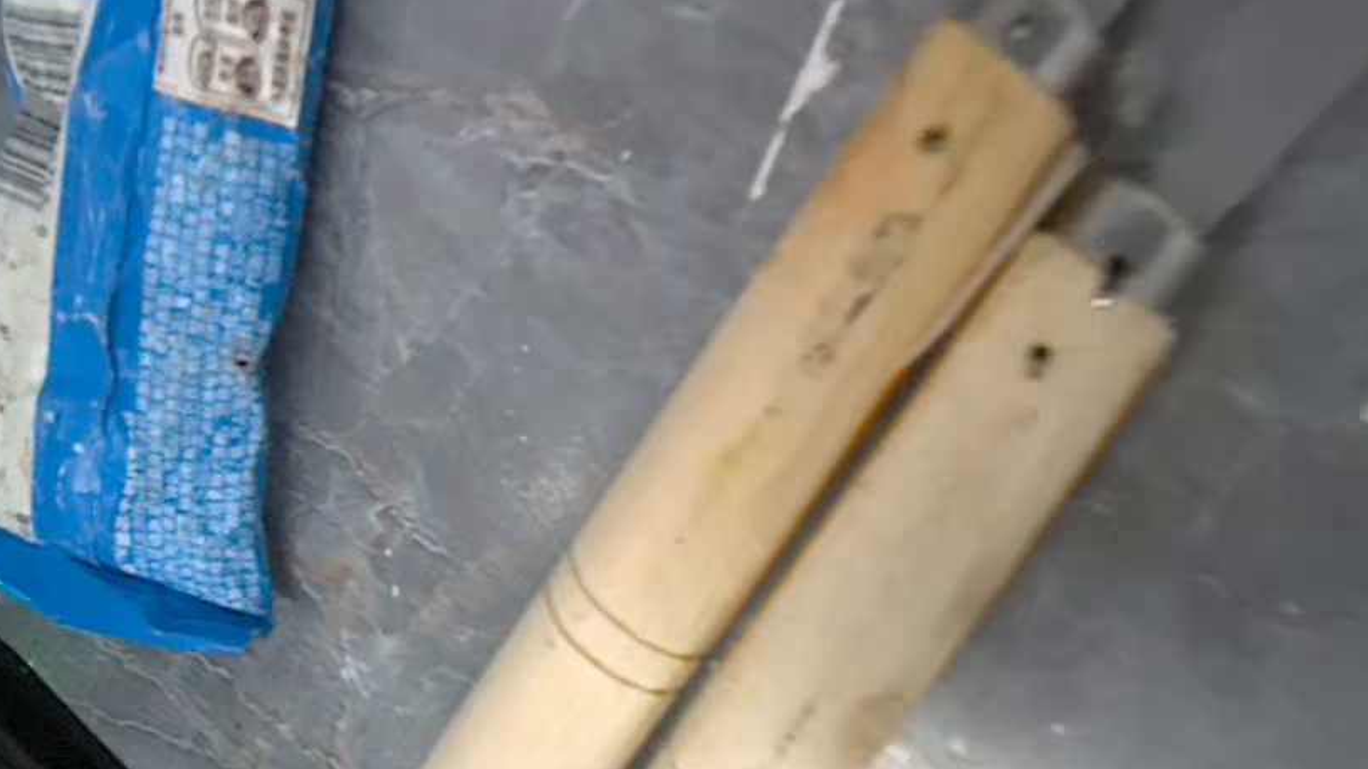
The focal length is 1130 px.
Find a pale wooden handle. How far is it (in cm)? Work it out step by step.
Pixel: (1002, 428)
Edges: (748, 630), (894, 734)
Size in the image = √((894 − 748)² + (734 − 630)²) = 179 px
True size ≈ 2.1 cm
Depth = focal length × true size ÷ size in the image = 1130 × 2.1 ÷ 179 = 13.3 cm
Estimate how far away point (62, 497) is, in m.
0.175
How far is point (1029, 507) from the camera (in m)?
0.130
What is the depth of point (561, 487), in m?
0.169
